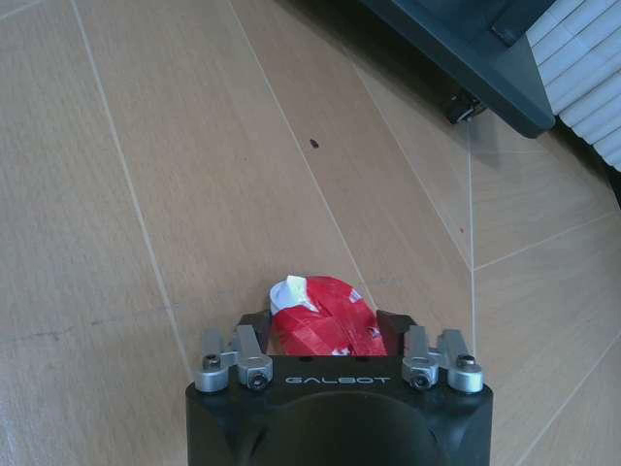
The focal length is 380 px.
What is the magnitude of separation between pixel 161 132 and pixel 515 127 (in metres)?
0.392

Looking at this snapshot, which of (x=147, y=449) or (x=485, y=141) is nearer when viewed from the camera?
(x=147, y=449)

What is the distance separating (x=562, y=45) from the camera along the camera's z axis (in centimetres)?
60.7

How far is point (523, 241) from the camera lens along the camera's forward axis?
17.85 inches

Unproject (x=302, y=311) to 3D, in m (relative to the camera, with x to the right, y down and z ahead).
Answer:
(-0.001, 0.041, 0.207)

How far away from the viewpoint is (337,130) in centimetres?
35.3

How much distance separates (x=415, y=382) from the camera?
0.123 meters

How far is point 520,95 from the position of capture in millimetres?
419

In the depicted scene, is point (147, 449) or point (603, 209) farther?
point (603, 209)

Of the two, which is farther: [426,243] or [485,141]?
[485,141]

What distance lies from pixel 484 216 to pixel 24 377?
42.9cm

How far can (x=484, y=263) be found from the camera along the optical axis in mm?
386

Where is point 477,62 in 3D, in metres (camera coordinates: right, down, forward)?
(0.183, -0.183, 0.398)

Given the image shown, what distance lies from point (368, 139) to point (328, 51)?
0.115 m

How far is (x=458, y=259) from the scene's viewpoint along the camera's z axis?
0.366m

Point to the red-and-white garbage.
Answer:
(325,318)

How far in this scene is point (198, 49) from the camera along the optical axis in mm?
304

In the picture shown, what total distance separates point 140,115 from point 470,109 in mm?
393
